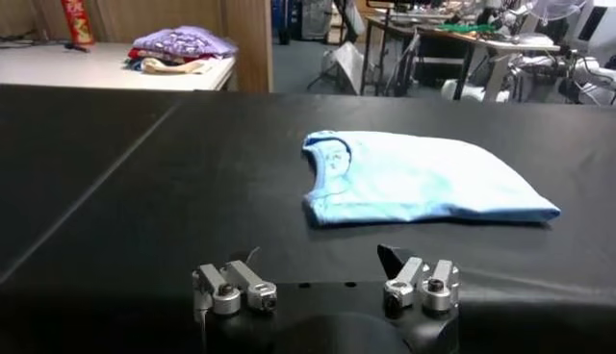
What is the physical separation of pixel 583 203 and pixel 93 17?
1633mm

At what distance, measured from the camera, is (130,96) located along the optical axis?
2.271 feet

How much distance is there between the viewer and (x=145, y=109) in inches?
25.05

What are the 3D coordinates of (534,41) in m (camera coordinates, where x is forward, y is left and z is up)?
(1.558, -1.125, 0.678)

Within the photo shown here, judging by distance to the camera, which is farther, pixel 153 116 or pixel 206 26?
pixel 206 26

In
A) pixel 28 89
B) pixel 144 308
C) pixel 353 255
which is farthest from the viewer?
pixel 28 89

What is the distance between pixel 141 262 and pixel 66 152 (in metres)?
0.30

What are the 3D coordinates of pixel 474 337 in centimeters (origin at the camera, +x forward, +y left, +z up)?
(27.3, -14.5, -13.9)

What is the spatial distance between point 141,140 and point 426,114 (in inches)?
21.71

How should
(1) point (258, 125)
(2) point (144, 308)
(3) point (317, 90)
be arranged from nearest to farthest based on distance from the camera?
(2) point (144, 308) < (1) point (258, 125) < (3) point (317, 90)

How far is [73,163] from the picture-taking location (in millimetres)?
451

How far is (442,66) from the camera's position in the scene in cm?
382.2

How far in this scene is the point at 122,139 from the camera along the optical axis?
1.710 ft

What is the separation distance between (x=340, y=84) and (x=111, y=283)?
11.413ft

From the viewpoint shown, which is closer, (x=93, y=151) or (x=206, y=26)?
(x=93, y=151)

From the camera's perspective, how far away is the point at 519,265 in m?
0.32

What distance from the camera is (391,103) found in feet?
2.38

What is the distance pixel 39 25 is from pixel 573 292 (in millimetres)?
1832

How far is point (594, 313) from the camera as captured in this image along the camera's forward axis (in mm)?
276

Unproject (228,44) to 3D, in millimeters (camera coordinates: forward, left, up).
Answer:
(1087, 277, 460)

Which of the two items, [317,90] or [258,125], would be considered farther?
[317,90]

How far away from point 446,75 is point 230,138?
396.6cm

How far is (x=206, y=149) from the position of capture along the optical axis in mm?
501
